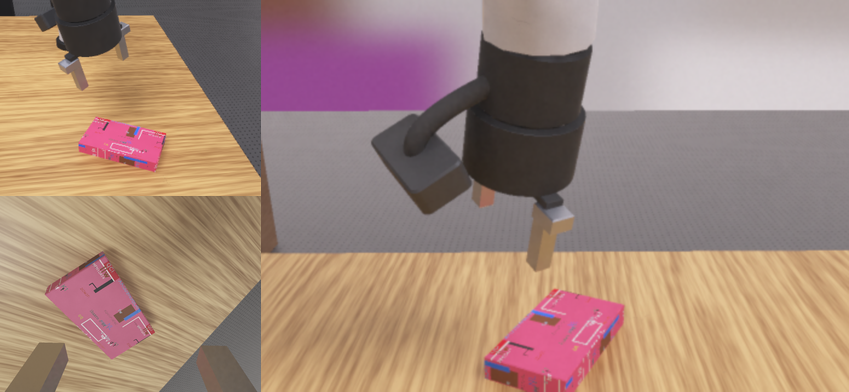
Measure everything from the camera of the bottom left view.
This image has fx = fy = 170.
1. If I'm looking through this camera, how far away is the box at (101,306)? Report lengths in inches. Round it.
8 in.
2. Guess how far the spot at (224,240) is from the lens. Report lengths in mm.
221 mm.
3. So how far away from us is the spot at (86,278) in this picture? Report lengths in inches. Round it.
7 in.
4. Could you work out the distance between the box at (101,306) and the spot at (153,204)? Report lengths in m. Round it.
0.12 m.
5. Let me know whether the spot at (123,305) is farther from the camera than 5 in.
Yes.
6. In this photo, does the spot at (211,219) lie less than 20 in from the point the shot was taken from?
Yes.
